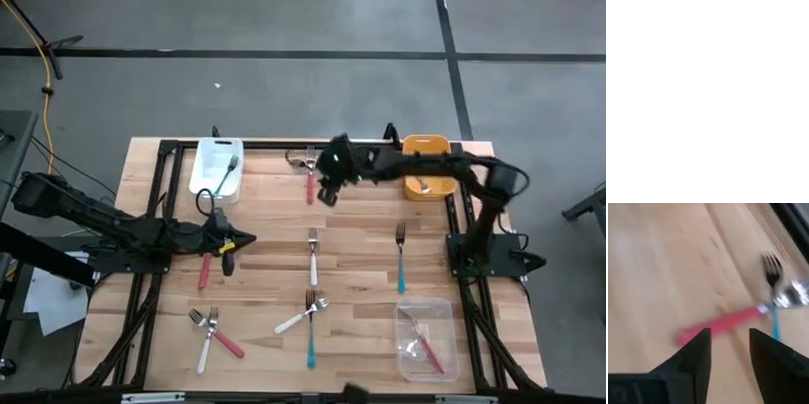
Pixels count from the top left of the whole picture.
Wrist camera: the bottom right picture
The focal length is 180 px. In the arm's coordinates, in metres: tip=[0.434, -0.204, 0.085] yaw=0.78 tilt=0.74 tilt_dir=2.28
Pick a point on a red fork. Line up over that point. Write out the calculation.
Red fork: at (725, 322)
Going straight down, the gripper lands at: (719, 353)
Gap right in the picture ≈ 0.008 m
Gap up in the picture ≈ 0.032 m
Picture right, in the arm's axes = (cos(yaw), sin(yaw)) = (cos(0.78), sin(0.78)) = (0.711, 0.703)
Picture up, in the arm's axes = (-sin(yaw), cos(yaw)) = (-0.703, 0.711)
Move = gap right × picture right + gap up × picture up = 0.008 × (0.711, 0.703) + 0.032 × (-0.703, 0.711) = (-0.017, 0.028) m
Target = tip + move = (0.434, -0.204) + (-0.017, 0.028) = (0.417, -0.176) m
Distance to move = √((-0.017)² + 0.028²) = 0.033 m
Lined up already (within 0.02 m)? 0.033 ≥ 0.02, so no
